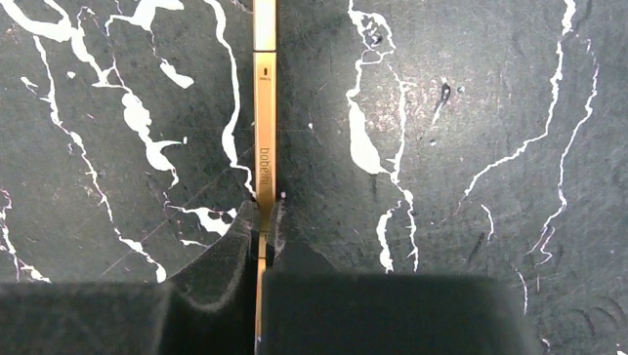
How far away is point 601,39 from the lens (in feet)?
0.428

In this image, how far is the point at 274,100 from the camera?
0.427 ft

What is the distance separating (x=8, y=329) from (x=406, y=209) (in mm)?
136

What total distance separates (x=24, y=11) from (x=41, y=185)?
2.34 inches

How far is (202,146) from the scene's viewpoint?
140 mm

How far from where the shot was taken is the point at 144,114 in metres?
0.134

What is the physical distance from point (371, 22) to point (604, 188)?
0.336 ft

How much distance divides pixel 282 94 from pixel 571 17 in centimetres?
8.9

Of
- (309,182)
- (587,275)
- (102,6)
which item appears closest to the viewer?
(102,6)

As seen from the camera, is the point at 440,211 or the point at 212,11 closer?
the point at 212,11

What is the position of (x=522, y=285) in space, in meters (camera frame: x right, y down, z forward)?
(0.081, 0.042, 0.172)

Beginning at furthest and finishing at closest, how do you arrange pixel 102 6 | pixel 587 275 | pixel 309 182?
pixel 587 275 → pixel 309 182 → pixel 102 6

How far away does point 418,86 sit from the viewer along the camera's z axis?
0.134 meters

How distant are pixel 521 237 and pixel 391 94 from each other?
76 mm

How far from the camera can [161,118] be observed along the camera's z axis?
5.32 inches

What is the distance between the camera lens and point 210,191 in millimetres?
148

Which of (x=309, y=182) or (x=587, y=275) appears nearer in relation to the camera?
(x=309, y=182)

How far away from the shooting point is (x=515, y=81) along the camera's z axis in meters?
0.135

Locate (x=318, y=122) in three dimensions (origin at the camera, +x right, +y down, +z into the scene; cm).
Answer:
(0.1, -1.8, 13.8)

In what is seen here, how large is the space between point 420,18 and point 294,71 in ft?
0.133

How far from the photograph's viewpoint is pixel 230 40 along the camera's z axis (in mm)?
125

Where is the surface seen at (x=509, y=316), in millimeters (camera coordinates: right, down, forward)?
(15, 11, 34)

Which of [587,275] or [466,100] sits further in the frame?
[587,275]
